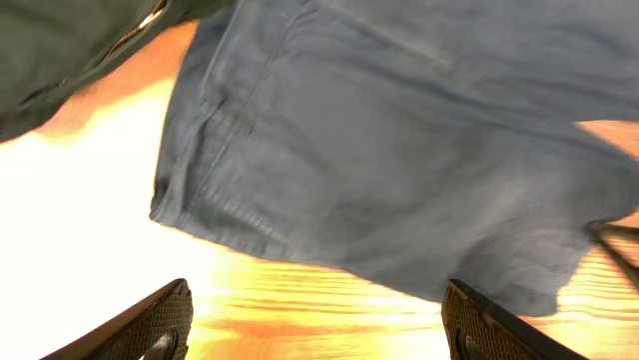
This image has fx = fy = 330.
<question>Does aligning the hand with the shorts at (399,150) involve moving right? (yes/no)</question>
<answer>Yes</answer>
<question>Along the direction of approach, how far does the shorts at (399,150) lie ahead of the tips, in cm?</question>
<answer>21.7</answer>
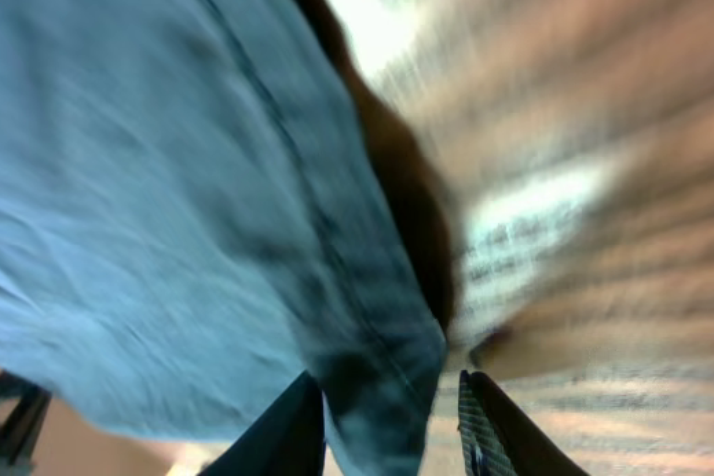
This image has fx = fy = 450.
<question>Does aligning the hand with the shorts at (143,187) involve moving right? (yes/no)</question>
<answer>No</answer>
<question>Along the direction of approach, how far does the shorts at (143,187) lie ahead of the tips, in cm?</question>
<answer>1.9</answer>
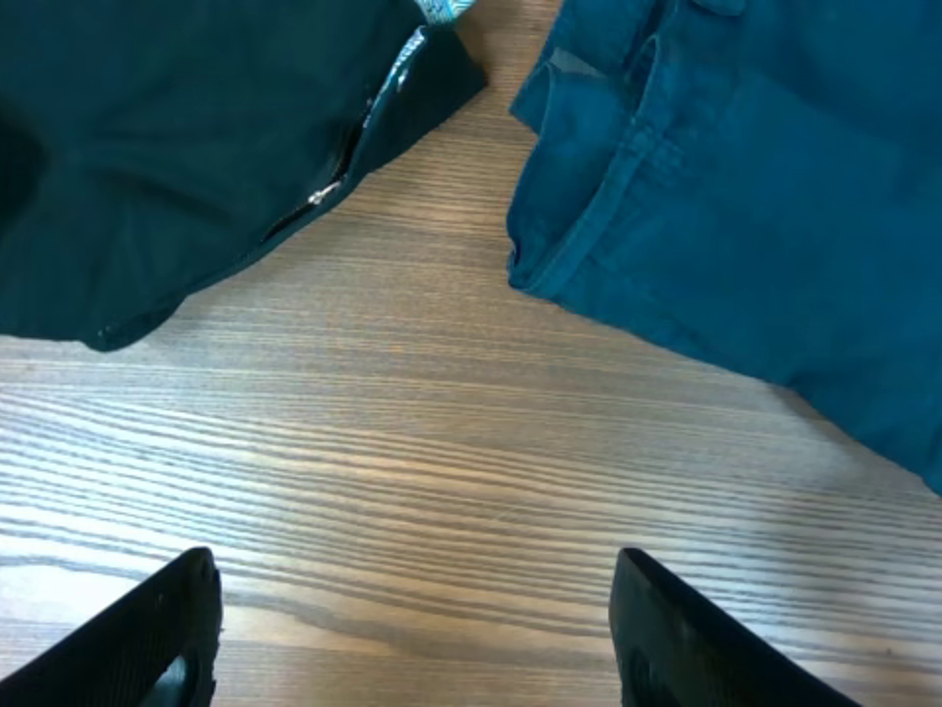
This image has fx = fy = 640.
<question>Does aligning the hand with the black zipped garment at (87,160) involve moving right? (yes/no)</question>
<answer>No</answer>
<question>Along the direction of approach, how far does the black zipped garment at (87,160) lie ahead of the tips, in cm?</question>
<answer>20.3</answer>
